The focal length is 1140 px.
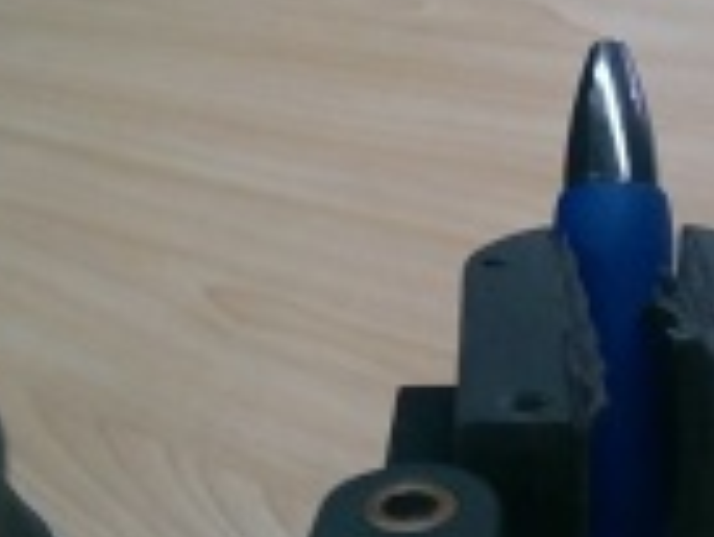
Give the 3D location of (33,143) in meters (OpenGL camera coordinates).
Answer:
(-0.125, 0.050, -0.471)

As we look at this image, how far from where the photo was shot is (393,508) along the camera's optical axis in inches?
2.79

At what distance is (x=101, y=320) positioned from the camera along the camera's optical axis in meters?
0.370

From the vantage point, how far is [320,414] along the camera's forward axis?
1.019 feet

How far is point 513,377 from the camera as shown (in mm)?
79

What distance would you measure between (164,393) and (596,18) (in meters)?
0.217

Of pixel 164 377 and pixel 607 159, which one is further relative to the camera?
pixel 164 377

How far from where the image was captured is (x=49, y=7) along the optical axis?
1.875ft

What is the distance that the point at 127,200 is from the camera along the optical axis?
0.419m

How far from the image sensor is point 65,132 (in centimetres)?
47.0

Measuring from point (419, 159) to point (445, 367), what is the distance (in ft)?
0.336

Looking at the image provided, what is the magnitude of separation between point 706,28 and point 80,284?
0.236 meters

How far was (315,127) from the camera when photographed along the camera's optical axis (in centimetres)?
42.3

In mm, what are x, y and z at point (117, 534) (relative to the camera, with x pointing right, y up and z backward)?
(-60, -68, -301)

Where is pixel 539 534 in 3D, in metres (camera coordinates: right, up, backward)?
(0.012, -0.018, -0.076)

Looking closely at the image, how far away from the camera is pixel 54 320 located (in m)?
0.377

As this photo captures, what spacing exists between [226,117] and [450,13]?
0.100m

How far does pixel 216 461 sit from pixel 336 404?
0.114 ft

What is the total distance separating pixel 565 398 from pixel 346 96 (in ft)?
1.193
